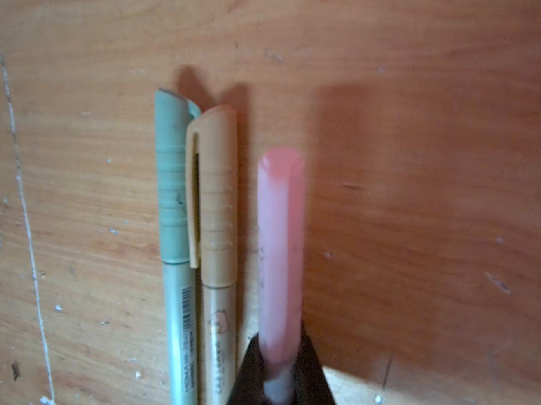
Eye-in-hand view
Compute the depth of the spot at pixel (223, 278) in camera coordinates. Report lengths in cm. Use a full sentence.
In this image, the depth of the spot at pixel (223, 278) is roughly 9.4 cm.
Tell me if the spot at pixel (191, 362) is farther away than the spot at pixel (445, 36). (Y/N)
Y
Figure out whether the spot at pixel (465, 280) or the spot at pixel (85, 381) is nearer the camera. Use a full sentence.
Comparing how far the spot at pixel (85, 381) and the spot at pixel (465, 280) are from the camera, the nearer is the spot at pixel (465, 280).
